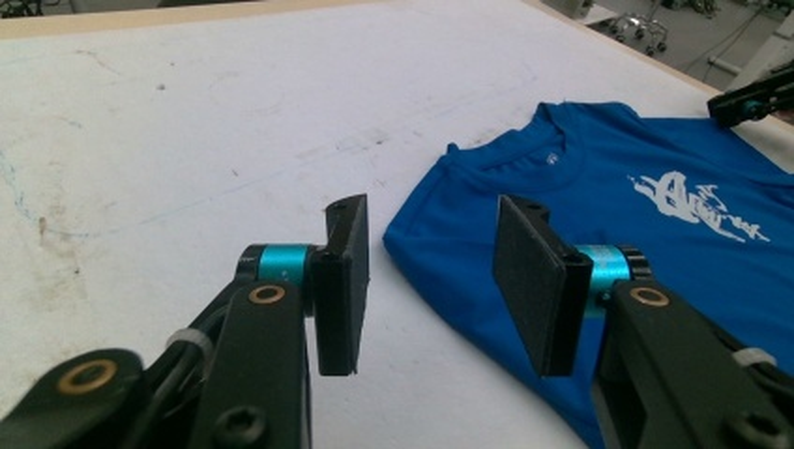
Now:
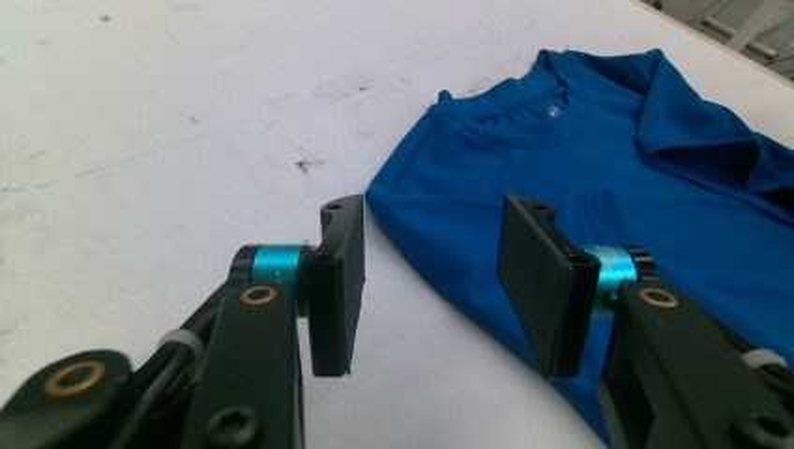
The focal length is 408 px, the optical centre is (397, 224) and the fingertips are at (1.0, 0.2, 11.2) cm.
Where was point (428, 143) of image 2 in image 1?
[438, 190]
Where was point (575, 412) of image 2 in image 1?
[573, 432]
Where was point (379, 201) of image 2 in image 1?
[395, 243]
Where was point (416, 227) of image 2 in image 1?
[428, 265]
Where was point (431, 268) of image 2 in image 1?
[442, 302]
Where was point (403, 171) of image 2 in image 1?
[416, 215]
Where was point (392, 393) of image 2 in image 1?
[407, 411]
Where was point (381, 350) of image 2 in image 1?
[397, 373]
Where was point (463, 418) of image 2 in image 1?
[470, 434]
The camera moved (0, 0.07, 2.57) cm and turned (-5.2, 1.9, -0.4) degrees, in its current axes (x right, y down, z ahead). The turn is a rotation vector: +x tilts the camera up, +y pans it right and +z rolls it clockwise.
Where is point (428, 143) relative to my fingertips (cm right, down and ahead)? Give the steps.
In image 1: (438, 190)
Lens distortion: small
With the camera's turn undone = (438, 190) rotated by (5.2, -1.9, 0.4) degrees = (425, 153)
Disparity in y = 153 − 143 = 10 px
Pixels from centre = 153 − 224 = -71 px
Depth = (focal length × move down − pixels from centre × move ahead) ÷ disparity = (408 × 0.07 − (-71) × 2.57) ÷ 10 = (28.56 − (-182.47)) ÷ 10 = 211.03 ÷ 10 = 21.1 cm
Right of the camera = (x − centre x) × depth ÷ focal length = (428 − 397) × 21.1 ÷ 408 = 1.6 cm
Down from the camera = (y − centre y) × depth ÷ focal length = (143 − 224) × 21.1 ÷ 408 = -4.2 cm
From the fingertips = (right, down, depth) − fingertips = (1.6, -4.2, 21.1) − (1.0, 0.2, 11.2) = (0.6, -4.4, 9.9) cm
Between the fingers? no
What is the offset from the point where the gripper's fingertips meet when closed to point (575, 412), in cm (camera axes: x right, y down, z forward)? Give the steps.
In image 1: (573, 432)
Lens distortion: small
With the camera's turn undone = (573, 432) rotated by (5.2, -1.9, 0.4) degrees = (549, 386)
Disparity in x = 549 − 575 = -26 px
Pixels from centre = 549 − 397 = 152 px
Depth = (focal length × move right − pixels from centre × move ahead) ÷ disparity = (408 × 0 − 152 × 2.57) ÷ (-26) = (0 − 390.64) ÷ (-26) = -390.64 ÷ (-26) = 15.0 cm
Right of the camera = (x − centre x) × depth ÷ focal length = (575 − 397) × 15.0 ÷ 408 = 6.5 cm
Down from the camera = (y − centre y) × depth ÷ focal length = (412 − 224) × 15.0 ÷ 408 = 6.9 cm
From the fingertips = (right, down, depth) − fingertips = (6.5, 6.9, 15.0) − (1.0, 0.2, 11.2) = (5.5, 6.7, 3.8) cm
Between the fingers? no
